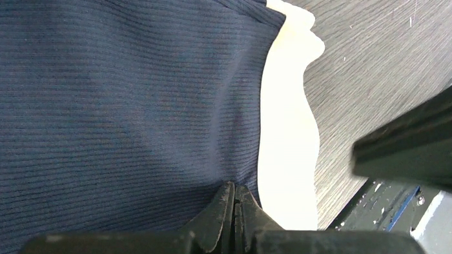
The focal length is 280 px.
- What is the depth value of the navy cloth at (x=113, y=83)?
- Around 10.6 cm
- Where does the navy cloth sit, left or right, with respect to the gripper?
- Left
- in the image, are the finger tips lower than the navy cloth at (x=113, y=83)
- Yes
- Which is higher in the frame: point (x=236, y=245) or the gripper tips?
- The gripper tips
